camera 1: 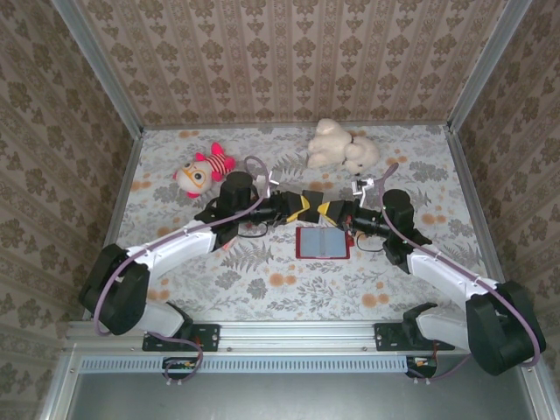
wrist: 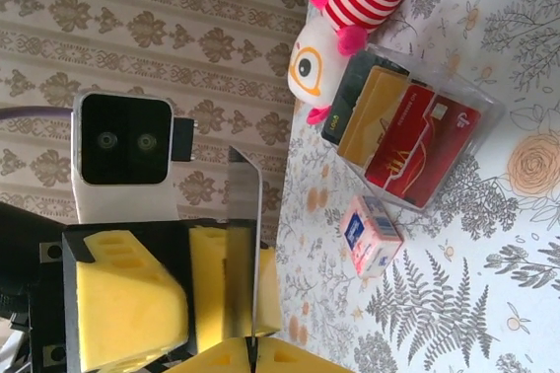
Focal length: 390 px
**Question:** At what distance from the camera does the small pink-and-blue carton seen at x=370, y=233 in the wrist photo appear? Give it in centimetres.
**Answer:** 37.3 cm

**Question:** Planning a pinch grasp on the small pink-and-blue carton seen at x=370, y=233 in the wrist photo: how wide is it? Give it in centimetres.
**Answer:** 5.4 cm

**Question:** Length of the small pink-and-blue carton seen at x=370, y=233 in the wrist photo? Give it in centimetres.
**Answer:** 8.2 cm

